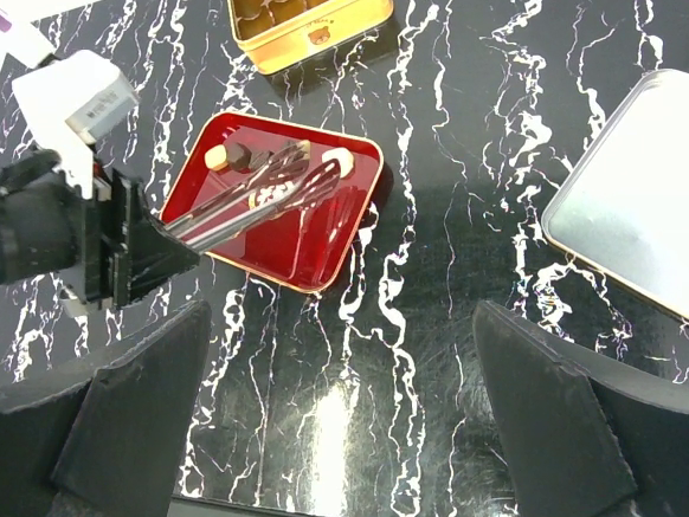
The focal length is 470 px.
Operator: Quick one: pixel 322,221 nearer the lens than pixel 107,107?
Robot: No.
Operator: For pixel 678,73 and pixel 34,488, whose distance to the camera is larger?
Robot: Pixel 678,73.
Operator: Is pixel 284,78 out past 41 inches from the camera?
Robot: No.
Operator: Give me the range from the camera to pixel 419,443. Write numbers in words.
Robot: Fifteen inches.
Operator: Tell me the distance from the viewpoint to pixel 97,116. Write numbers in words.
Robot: Ten inches.
